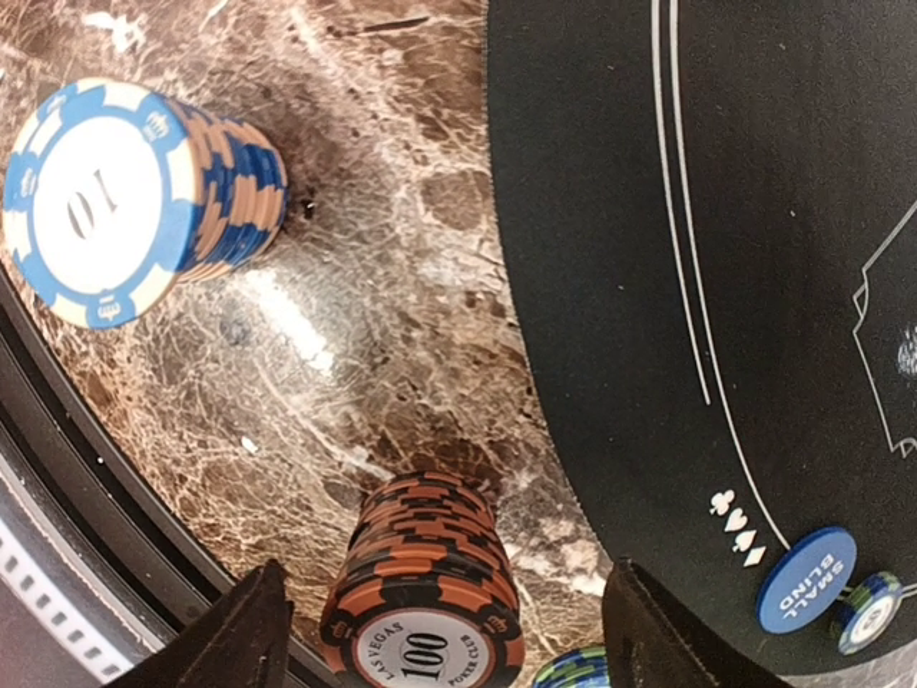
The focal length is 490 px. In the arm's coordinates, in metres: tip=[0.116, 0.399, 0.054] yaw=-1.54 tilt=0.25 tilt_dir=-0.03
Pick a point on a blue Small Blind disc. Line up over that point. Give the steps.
Blue Small Blind disc: at (805, 578)
Where the gripper would land: (447, 594)
Offset right in the picture ≈ 0.134 m
Offset up in the picture ≈ -0.044 m (measured parallel to the ground, though from here the point appears above the landing spot)
Picture right, in the arm's axes = (cos(yaw), sin(yaw)) = (cos(-1.54), sin(-1.54)) = (0.031, -1.000)
Picture up, in the arm's axes = (-sin(yaw), cos(yaw)) = (1.000, 0.031)
Move = offset right · picture right + offset up · picture up = 0.134 · (0.031, -1.000) + (-0.044) · (1.000, 0.031) = (-0.040, -0.135) m
Target = tip + move = (0.116, 0.399) + (-0.040, -0.135) = (0.076, 0.264) m
Length of the move = √((-0.040)² + (-0.135)²) = 0.141 m
Lined up to begin with (within 0.02 m)? 0.141 ≥ 0.02, so no
